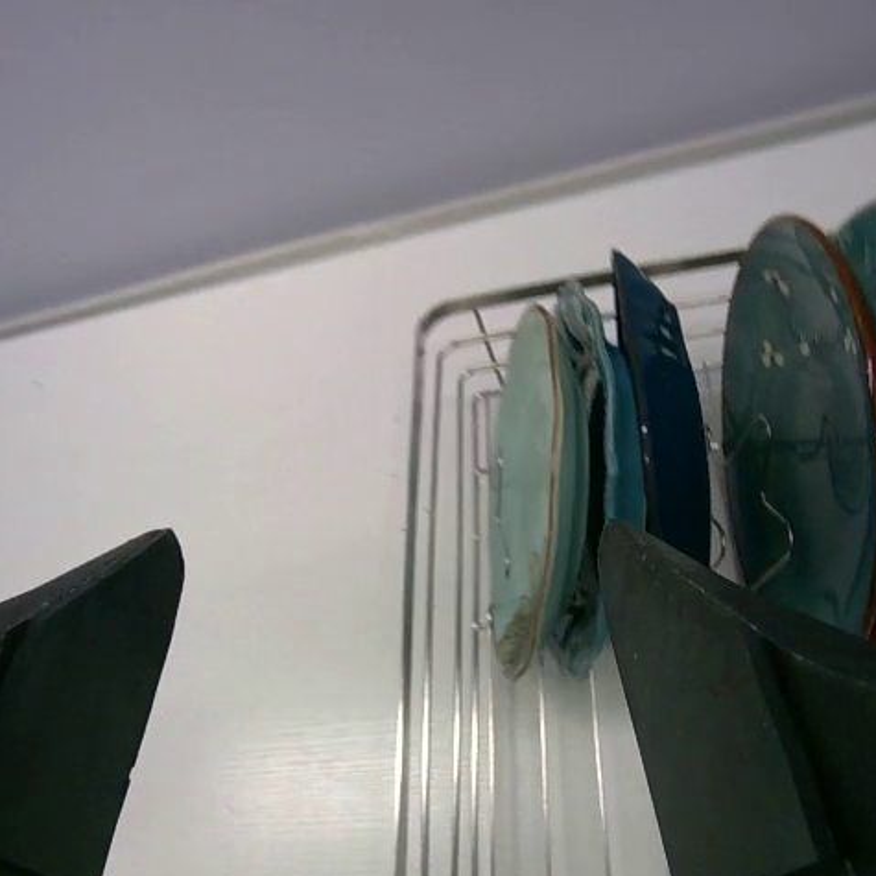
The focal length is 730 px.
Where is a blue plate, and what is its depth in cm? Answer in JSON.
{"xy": [552, 524], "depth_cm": 31.7}
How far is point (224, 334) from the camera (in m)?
0.684
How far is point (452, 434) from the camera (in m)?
0.552
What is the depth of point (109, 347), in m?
0.729
